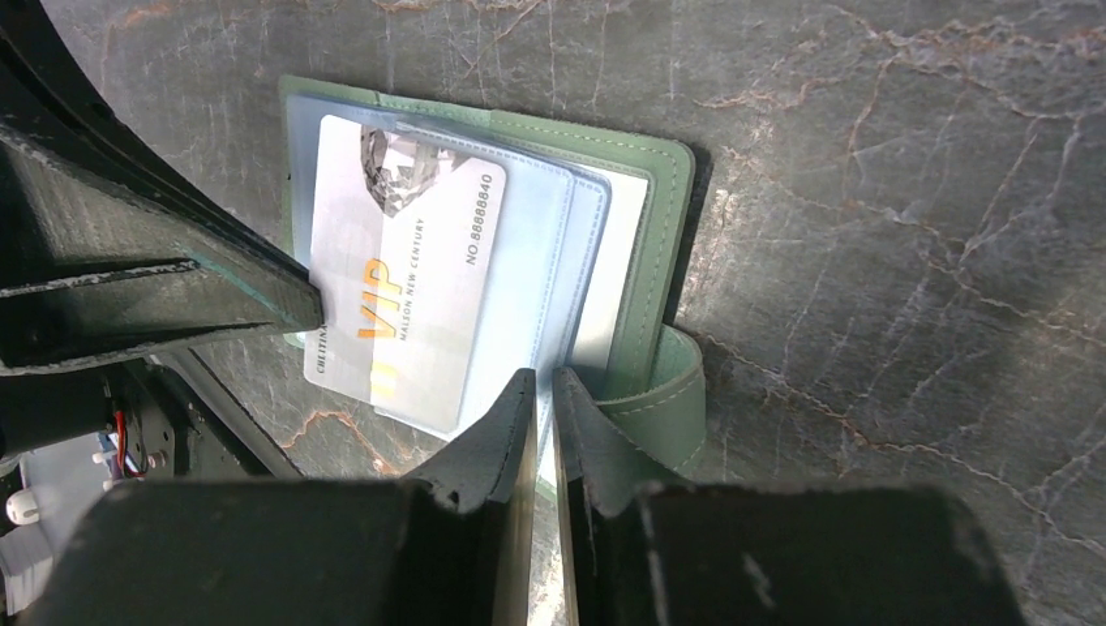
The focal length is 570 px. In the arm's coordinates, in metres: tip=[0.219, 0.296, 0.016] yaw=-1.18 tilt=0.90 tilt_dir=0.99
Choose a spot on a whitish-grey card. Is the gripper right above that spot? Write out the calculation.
Whitish-grey card: at (403, 281)
Where the gripper would land: (564, 372)
Error right in the image ≈ -0.043 m
Error up in the image ≈ 0.025 m
Image right, in the arm's axes = (cos(yaw), sin(yaw)) = (cos(-1.18), sin(-1.18)) = (0.381, -0.925)
Image up, in the arm's axes = (-sin(yaw), cos(yaw)) = (0.925, 0.381)
Move = error right * image right + error up * image up = -0.043 * (0.381, -0.925) + 0.025 * (0.925, 0.381) = (0.007, 0.049) m
New position = tip + move = (0.219, 0.296) + (0.007, 0.049) = (0.226, 0.345) m
Distance to move = sqrt(0.007^2 + 0.049^2) = 0.049 m
Lined up (within 0.02 m)? 0.049 >= 0.02, so no
